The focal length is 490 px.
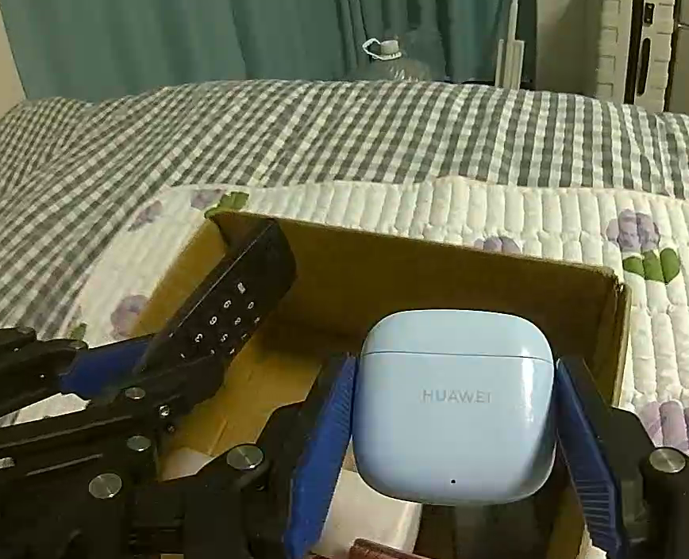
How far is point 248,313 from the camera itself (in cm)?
21.0

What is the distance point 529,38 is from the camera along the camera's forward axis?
1.830m

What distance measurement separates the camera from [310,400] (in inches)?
4.06

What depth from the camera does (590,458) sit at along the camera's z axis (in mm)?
80

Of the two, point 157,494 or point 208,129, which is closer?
point 157,494

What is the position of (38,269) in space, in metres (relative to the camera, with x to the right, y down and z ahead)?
(-0.296, -0.002, 0.401)

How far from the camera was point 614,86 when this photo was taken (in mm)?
1440

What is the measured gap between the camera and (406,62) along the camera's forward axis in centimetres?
153.1

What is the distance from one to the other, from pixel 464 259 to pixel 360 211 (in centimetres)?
19.4

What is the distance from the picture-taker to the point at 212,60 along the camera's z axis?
142.4cm

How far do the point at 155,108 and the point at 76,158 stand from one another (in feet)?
0.456

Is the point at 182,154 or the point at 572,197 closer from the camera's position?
the point at 572,197

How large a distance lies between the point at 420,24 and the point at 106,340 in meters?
2.098

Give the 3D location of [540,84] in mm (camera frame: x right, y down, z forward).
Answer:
(850, -872, 1925)

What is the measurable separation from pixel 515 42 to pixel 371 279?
1.959 meters

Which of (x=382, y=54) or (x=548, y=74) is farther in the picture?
(x=548, y=74)

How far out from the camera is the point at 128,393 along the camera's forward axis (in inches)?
5.86

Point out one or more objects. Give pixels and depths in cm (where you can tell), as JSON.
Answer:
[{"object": "open cardboard box", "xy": [607, 339]}, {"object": "light blue earbud case", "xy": [454, 403], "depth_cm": 10.6}, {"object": "remote", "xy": [226, 308], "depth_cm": 20.1}]
